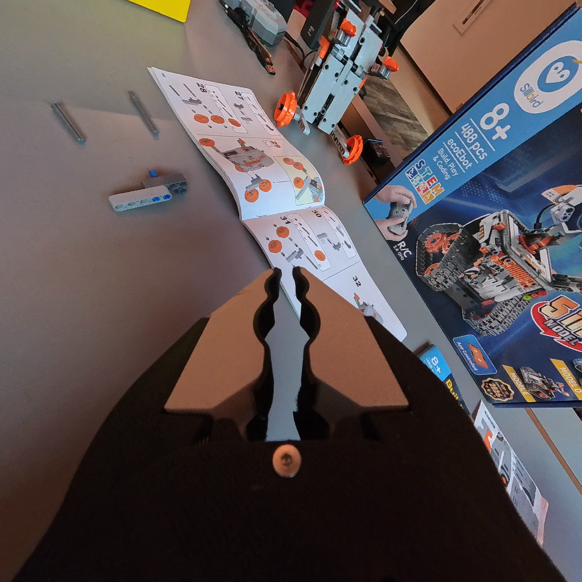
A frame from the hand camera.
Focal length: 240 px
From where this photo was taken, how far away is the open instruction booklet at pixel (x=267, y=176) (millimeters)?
~241 mm

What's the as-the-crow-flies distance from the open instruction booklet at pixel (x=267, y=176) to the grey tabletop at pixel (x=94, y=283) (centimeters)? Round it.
~17 cm

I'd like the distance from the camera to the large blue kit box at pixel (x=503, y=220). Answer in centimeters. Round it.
~25 cm

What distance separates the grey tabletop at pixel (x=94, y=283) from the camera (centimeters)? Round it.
~15 cm

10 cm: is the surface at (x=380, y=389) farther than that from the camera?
no

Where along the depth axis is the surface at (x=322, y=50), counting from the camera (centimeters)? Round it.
~30 cm

